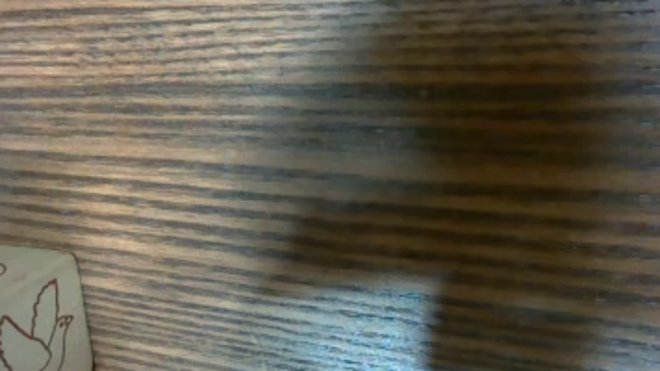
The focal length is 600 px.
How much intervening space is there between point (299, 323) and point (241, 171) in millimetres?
31

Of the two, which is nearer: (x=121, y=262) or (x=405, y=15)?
(x=405, y=15)

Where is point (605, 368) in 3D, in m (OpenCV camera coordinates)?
(0.044, 0.030, 0.100)

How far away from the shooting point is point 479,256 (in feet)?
0.330

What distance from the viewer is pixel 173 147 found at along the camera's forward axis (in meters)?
0.111

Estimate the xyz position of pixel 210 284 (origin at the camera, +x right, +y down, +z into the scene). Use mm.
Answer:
(-24, 20, 116)

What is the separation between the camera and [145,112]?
0.362 feet

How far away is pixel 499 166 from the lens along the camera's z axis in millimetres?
96

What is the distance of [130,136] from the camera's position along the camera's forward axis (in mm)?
112

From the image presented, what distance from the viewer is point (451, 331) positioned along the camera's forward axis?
0.105m

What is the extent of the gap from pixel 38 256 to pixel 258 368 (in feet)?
0.171

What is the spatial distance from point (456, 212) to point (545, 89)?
0.023m

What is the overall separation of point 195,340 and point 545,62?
82 millimetres

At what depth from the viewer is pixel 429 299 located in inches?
4.12

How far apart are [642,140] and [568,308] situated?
1.12 inches

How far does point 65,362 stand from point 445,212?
0.084 meters

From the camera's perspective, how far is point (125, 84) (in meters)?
0.110

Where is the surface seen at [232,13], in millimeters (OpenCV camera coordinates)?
(-17, -29, 101)

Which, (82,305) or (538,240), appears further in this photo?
(82,305)

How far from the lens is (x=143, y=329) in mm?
124
